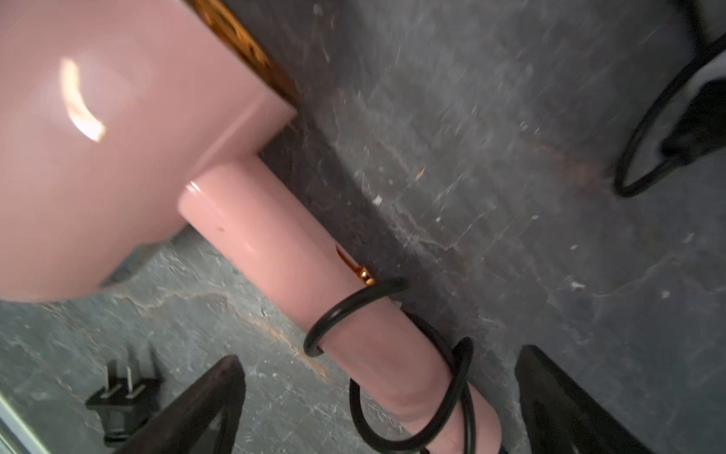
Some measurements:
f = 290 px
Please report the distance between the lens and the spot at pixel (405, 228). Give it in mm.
149
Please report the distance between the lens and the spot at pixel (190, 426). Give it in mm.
76
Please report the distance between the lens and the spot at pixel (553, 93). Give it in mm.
133
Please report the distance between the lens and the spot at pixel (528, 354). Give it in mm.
92
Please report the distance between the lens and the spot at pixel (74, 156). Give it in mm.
83
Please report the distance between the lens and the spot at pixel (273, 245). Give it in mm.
109
